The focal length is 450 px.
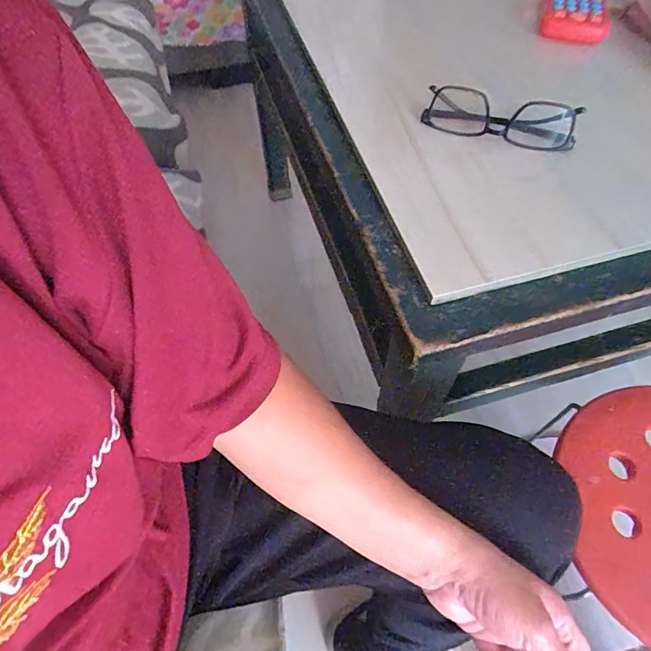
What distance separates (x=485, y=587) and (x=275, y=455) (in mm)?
154

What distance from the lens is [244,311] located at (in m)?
0.263

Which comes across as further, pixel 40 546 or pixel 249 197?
pixel 249 197

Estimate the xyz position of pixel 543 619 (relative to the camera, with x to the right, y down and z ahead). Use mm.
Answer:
(130, 176, 270)

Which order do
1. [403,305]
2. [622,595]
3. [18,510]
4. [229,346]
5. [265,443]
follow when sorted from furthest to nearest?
[622,595], [403,305], [265,443], [229,346], [18,510]

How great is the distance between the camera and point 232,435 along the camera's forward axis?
29.1 centimetres

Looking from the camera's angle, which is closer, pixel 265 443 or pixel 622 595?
pixel 265 443

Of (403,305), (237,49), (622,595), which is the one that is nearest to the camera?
(403,305)

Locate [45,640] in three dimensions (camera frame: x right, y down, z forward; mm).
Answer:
(-110, 124, 178)

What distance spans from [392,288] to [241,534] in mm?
220

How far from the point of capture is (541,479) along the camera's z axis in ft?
1.162

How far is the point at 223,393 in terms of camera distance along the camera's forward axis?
263mm

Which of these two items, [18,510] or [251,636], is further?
[251,636]

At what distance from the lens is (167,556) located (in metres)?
0.275

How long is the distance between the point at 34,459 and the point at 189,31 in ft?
5.057

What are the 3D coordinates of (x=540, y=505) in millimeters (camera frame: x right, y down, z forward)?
(165, 139, 348)

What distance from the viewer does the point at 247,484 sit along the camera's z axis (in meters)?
0.339

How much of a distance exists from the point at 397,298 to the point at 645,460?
425 millimetres

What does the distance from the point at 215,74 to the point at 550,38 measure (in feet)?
3.557

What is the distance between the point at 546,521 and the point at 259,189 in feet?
4.653

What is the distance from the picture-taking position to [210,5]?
1.298 metres

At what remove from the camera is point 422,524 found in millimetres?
288

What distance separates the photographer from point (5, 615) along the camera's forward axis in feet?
0.507
